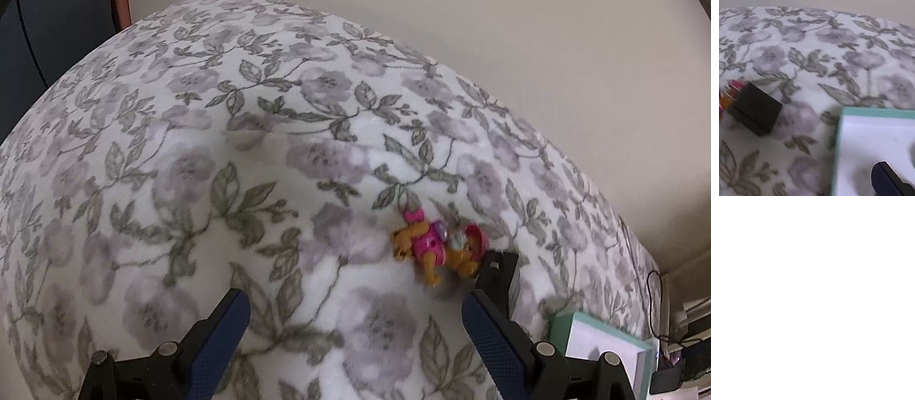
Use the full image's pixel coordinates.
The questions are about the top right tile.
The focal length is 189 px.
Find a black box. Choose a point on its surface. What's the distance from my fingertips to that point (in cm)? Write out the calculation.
Where the fingertips would meet: at (793, 158), depth: about 12.9 cm
Black box: at (755, 112), depth: about 19.9 cm
Forward = object depth - fingertip depth = 19.9 - 12.9 = 7.0 cm
Right of the fingertips: about -4.0 cm
Down from the fingertips: about -3.1 cm
Distance = sqrt(forward^2 + right^2 + down^2) = sqrt(7.0^2 + (-4.0)^2 + (-3.1)^2) = 8.6 cm
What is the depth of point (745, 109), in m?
0.193
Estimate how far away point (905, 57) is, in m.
0.273
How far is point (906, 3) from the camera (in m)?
0.312
